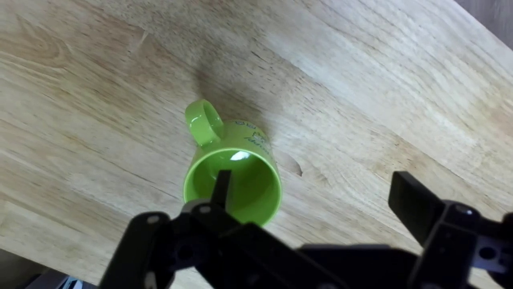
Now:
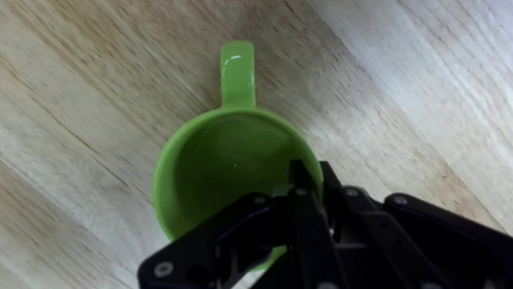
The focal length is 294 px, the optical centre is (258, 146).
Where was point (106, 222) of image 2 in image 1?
hidden
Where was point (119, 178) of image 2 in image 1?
[170, 194]
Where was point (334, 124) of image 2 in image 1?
[307, 127]
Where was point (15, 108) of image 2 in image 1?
[93, 166]
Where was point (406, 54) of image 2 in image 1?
[350, 66]
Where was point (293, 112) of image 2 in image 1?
[276, 126]
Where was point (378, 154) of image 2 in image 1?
[344, 139]
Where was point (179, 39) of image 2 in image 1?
[185, 96]
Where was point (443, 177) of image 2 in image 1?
[396, 145]
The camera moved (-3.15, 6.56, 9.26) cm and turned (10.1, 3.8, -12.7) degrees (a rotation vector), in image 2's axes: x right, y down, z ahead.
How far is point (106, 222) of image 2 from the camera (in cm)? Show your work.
In image 1: hidden, so can't triangulate
Estimated depth: about 24.6 cm
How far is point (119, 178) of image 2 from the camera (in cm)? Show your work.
In image 1: (170, 194)
Lens distortion: small
Corrected for the turn = (170, 194) rotated by (-10.1, -3.8, 12.7) degrees = (129, 226)
Shift in y = 226 - 178 = 48 px
Pixels from centre = 226 - 146 = 80 px
Depth = (focal length * move down - pixels from centre * move ahead) / shift = (294 * 6.56 - 80 * 9.26) / 48 = (1928.64 - 740.8) / 48 = 1187.84 / 48 = 24.7 cm
